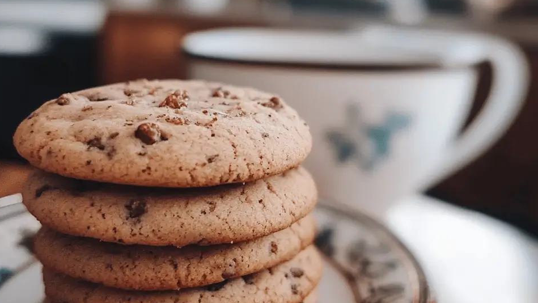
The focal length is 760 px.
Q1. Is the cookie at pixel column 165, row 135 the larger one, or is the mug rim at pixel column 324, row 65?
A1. mug rim

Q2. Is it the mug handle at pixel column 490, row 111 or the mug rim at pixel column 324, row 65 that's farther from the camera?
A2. mug handle

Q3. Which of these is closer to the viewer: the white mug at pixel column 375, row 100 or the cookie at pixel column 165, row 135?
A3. cookie

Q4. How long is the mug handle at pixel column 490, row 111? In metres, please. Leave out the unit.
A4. 0.063

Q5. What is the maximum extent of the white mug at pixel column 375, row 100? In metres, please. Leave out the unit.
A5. 0.112

